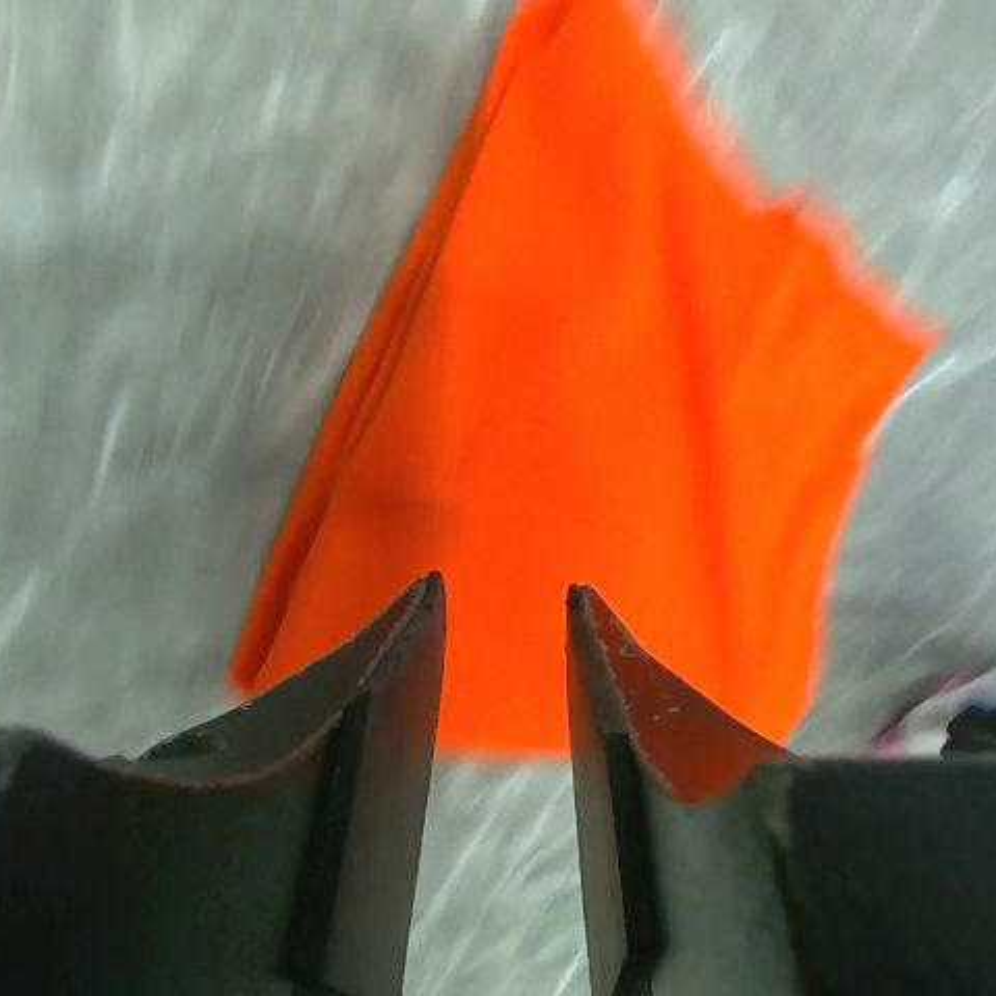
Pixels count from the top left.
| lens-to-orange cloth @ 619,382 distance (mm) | 252 |
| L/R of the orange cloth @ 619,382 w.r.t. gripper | right |
